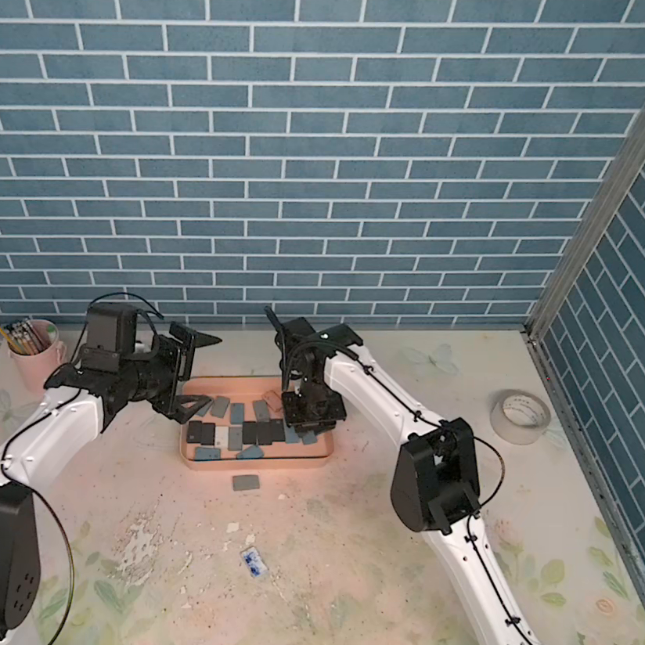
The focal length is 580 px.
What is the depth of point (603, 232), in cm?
105.8
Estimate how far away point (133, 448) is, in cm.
104.8
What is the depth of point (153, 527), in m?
0.94
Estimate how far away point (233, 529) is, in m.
0.94
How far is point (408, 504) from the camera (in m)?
0.69
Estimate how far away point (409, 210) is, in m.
1.05
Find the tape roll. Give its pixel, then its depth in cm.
(520, 418), 109.6 cm
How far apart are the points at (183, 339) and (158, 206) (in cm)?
35.7
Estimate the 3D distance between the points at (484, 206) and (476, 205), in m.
0.01
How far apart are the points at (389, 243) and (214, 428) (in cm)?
49.0
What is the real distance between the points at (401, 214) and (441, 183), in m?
0.09
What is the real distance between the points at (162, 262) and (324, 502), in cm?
55.7
